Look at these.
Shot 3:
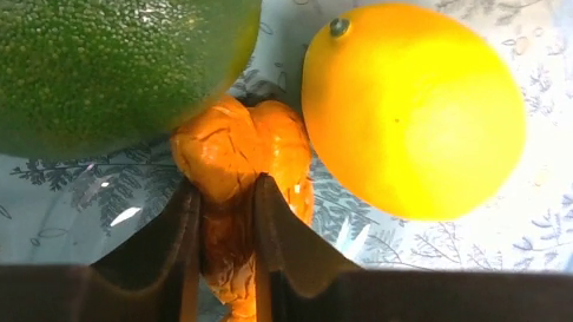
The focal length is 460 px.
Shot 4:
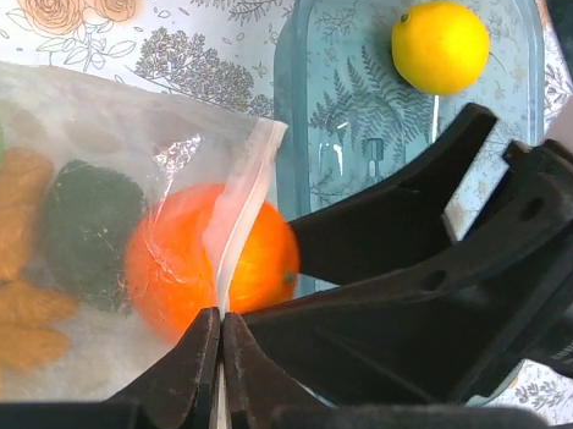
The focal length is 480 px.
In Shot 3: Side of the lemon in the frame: right.
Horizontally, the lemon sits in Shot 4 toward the right.
